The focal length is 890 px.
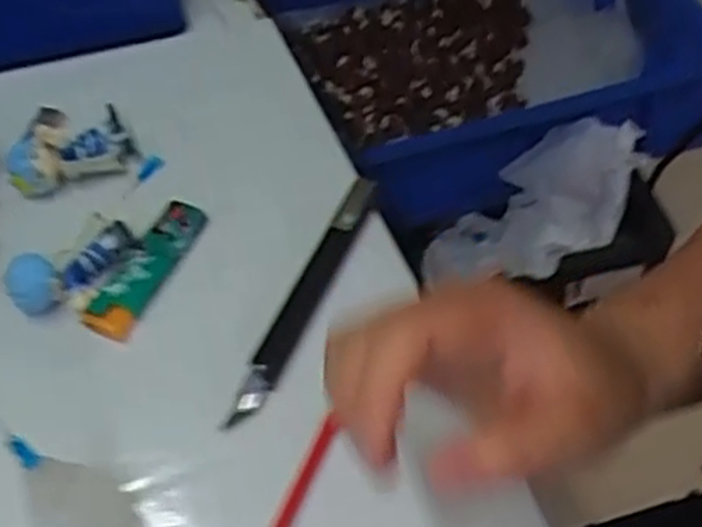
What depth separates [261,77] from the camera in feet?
2.164

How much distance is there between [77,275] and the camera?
1.373 feet

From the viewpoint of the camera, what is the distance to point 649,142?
86.4 cm

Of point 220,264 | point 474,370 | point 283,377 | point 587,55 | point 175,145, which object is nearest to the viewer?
point 474,370

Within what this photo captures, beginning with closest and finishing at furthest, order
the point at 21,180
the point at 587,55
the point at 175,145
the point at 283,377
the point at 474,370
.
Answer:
the point at 474,370
the point at 283,377
the point at 21,180
the point at 175,145
the point at 587,55

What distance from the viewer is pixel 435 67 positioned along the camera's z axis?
1091mm

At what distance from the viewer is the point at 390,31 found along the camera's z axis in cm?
113.4

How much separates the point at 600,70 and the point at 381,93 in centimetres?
26.3

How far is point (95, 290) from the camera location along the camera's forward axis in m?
0.424

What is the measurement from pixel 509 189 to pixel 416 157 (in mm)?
130

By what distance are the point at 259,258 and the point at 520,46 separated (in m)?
0.441

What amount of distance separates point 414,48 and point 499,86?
0.403 ft

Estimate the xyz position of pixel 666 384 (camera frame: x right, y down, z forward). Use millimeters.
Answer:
(115, 44, 322)

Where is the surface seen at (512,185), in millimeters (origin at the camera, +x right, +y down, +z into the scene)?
(170, -82, 935)

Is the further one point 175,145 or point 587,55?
point 587,55

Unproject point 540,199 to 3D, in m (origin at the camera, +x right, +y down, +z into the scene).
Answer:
(0.195, -0.066, 0.911)

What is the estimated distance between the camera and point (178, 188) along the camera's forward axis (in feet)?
2.432

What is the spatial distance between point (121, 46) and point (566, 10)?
692 millimetres

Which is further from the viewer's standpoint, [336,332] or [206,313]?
[206,313]

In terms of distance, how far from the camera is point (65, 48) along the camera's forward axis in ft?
1.754

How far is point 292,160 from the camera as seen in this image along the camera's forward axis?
0.789 meters

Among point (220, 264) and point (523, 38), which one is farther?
point (523, 38)

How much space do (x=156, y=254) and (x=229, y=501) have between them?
128 millimetres
